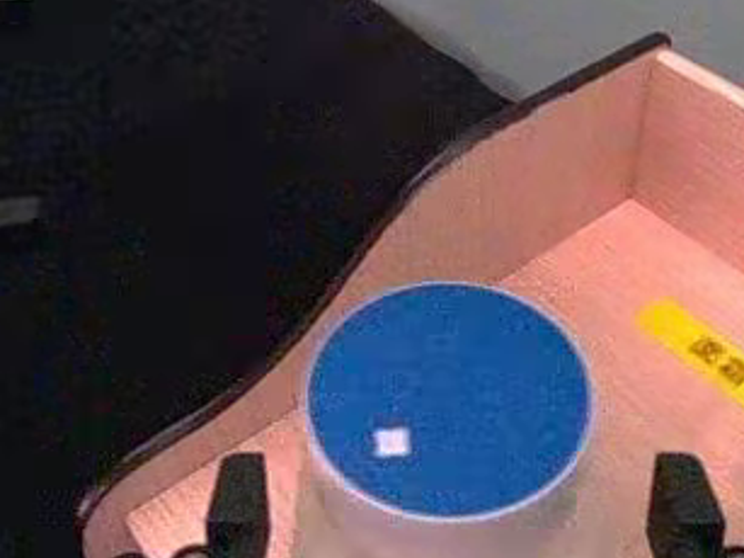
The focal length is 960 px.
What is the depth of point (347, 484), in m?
0.153
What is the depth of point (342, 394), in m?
0.166
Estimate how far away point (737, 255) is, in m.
0.270
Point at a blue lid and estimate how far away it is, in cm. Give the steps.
Location: (447, 411)
Edges: (308, 400), (590, 400)
Apparent size = 590 - 308 = 282 px
True size: about 4.9 cm
Distance from the camera = focal length * true size / apparent size = 960 * 4.9 / 282 = 16.7 cm
